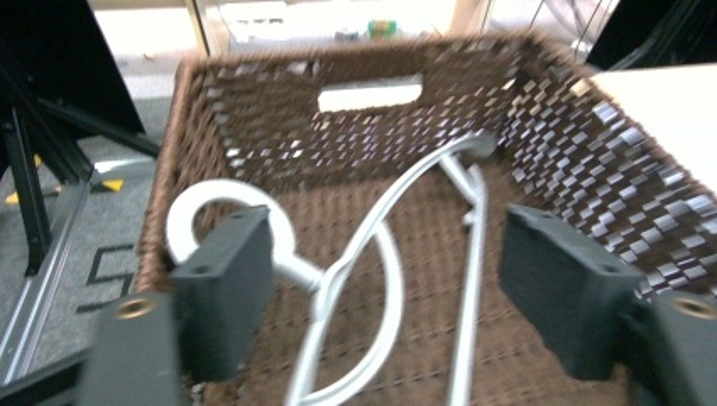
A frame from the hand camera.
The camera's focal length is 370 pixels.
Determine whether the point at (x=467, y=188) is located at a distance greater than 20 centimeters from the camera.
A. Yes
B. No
A
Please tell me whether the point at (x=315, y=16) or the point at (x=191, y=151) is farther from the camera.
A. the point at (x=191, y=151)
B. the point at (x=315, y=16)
B
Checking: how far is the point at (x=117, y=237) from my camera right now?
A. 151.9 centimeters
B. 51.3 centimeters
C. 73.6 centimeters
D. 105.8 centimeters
D
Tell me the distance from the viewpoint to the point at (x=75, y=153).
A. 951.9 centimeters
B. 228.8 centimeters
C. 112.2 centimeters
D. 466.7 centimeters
C
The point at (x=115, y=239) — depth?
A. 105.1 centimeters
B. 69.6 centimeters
A
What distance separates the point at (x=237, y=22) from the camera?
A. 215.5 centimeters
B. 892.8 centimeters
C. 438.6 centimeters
A
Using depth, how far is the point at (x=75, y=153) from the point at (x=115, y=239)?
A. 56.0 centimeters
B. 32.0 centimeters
B
